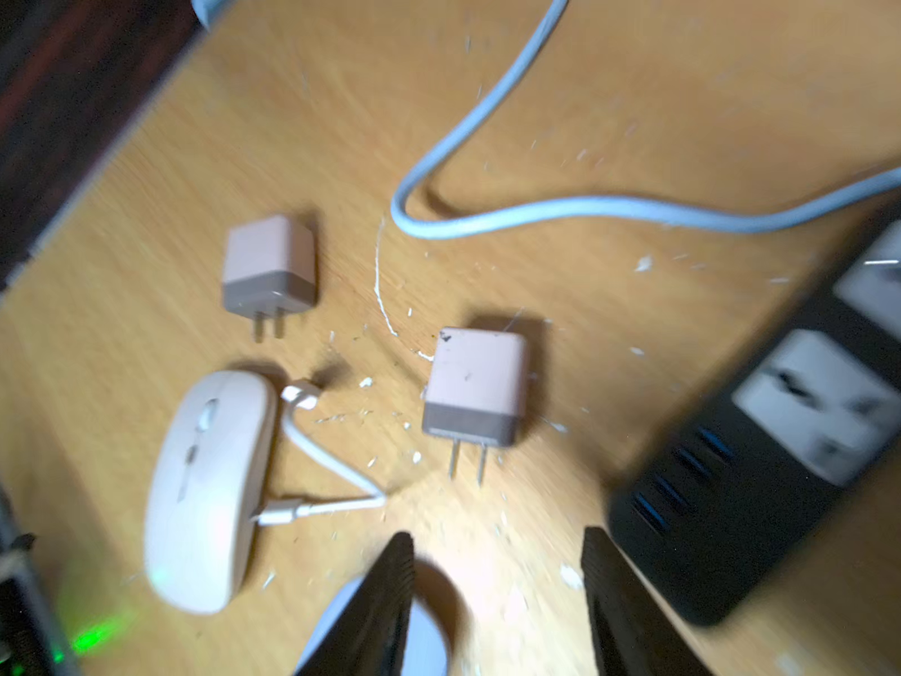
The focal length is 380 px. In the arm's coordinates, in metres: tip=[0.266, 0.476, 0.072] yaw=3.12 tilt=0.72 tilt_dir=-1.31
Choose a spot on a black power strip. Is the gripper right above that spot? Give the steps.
Black power strip: at (790, 469)
Spot straight below the gripper: (541, 500)
Error right in the picture ≈ 0.082 m
Error up in the picture ≈ 0.017 m
Picture right, in the arm's axes = (cos(yaw), sin(yaw)) = (cos(3.12), sin(3.12)) = (-1.000, 0.022)
Picture up, in the arm's axes = (-sin(yaw), cos(yaw)) = (-0.022, -1.000)
Move = error right × picture right + error up × picture up = 0.082 × (-1.000, 0.022) + 0.017 × (-0.022, -1.000) = (-0.082, -0.015) m
Target = tip + move = (0.266, 0.476) + (-0.082, -0.015) = (0.184, 0.461) m
Distance to move = √((-0.082)² + (-0.015)²) = 0.083 m
Lined up (within 0.02 m)? 0.083 ≥ 0.02, so no
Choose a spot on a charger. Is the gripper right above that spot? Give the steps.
Charger: at (476, 387)
Spot straight below the gripper: (541, 500)
Error right in the picture ≈ -0.023 m
Error up in the picture ≈ 0.044 m
Picture right, in the arm's axes = (cos(yaw), sin(yaw)) = (cos(3.12), sin(3.12)) = (-1.000, 0.022)
Picture up, in the arm's axes = (-sin(yaw), cos(yaw)) = (-0.022, -1.000)
Move = error right × picture right + error up × picture up = -0.023 × (-1.000, 0.022) + 0.044 × (-0.022, -1.000) = (0.022, -0.045) m
Target = tip + move = (0.266, 0.476) + (0.022, -0.045) = (0.288, 0.431) m
Distance to move = √(0.022² + (-0.045)²) = 0.050 m
Lined up (within 0.02 m)? 0.050 ≥ 0.02, so no
